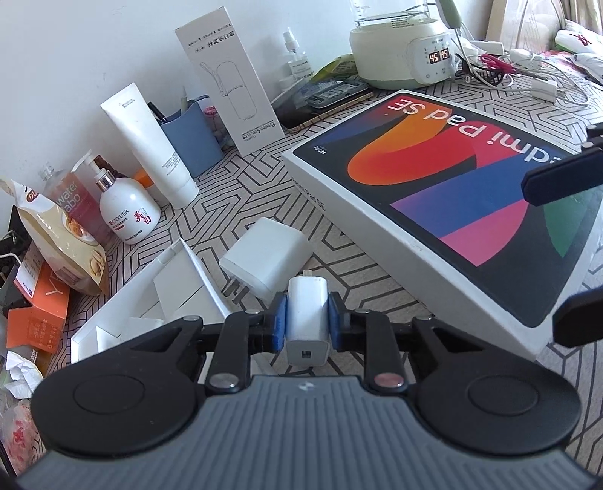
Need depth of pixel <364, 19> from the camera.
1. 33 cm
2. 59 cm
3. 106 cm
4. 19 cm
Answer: 1.
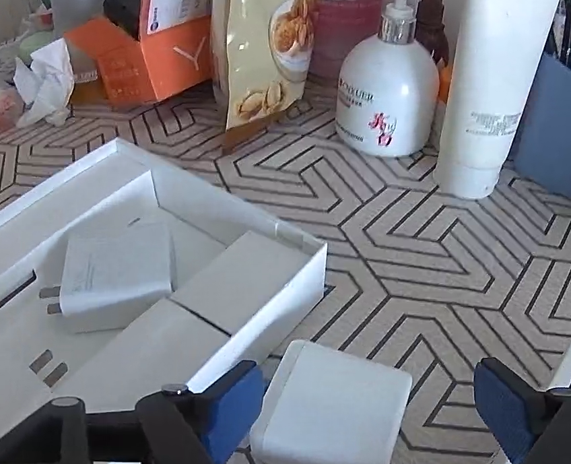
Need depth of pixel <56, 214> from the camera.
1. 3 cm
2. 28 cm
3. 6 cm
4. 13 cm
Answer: 2.
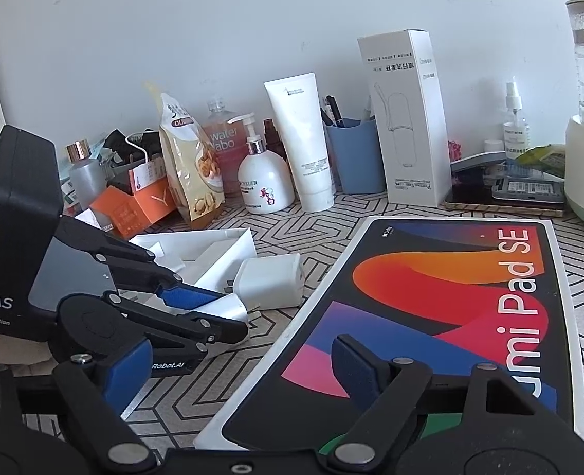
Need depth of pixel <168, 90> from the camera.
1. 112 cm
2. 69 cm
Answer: 2.
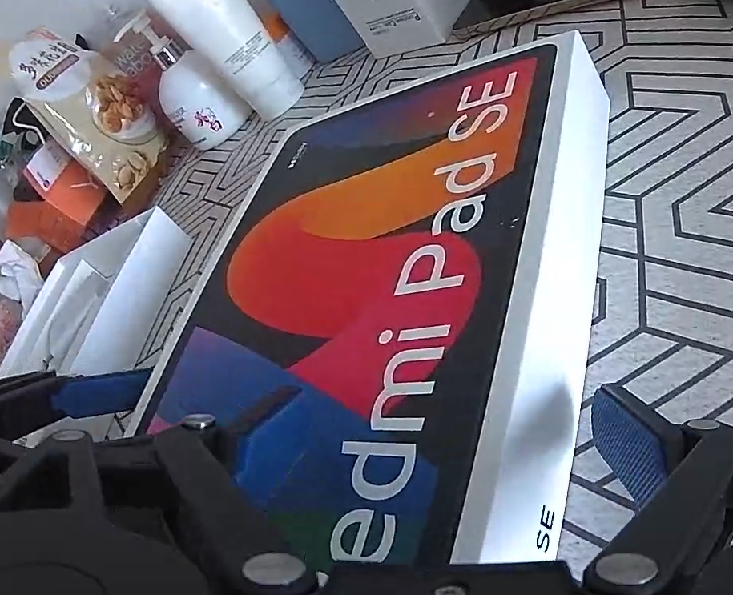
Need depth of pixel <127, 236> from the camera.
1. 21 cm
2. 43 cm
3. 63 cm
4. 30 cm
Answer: 2.
